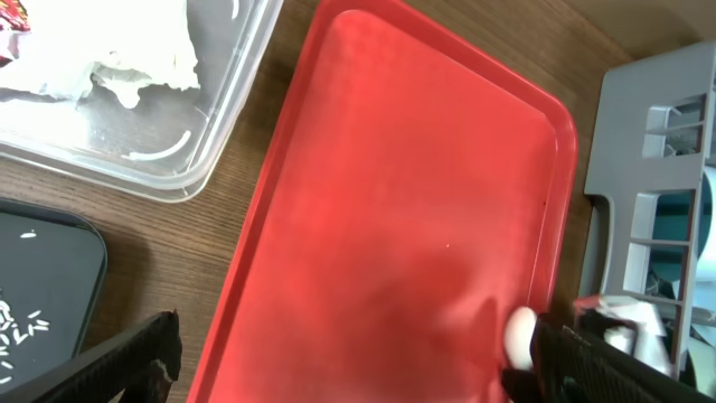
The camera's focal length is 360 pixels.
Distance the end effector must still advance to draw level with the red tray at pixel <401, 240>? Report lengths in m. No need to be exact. 0.19
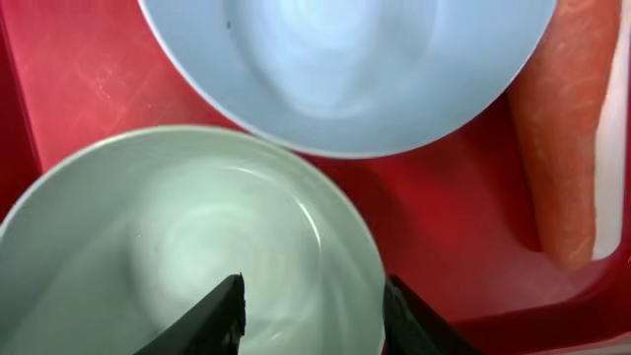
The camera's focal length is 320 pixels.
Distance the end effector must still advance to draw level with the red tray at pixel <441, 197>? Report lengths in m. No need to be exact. 0.06
